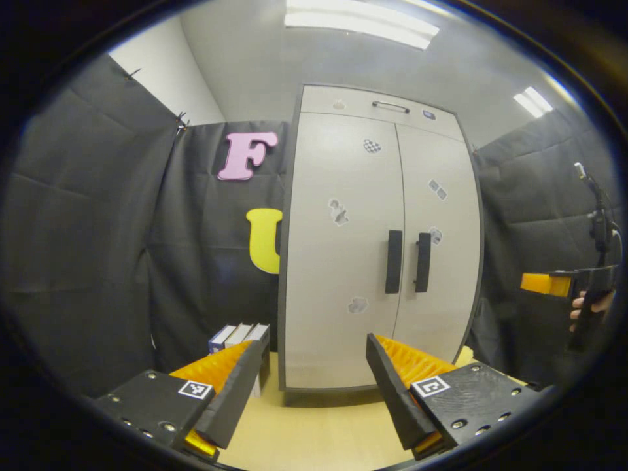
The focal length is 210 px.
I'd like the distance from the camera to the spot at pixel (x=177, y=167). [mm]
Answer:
about 864 millimeters
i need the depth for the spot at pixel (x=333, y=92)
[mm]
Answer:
about 469 millimeters
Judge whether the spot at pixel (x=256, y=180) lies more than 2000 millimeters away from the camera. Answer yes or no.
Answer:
no
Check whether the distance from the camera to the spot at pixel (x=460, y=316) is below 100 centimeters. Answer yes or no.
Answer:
yes
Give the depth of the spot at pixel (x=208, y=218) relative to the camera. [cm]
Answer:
about 88.9 centimeters
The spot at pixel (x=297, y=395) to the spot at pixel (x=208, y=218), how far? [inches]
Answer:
about 35.7 inches
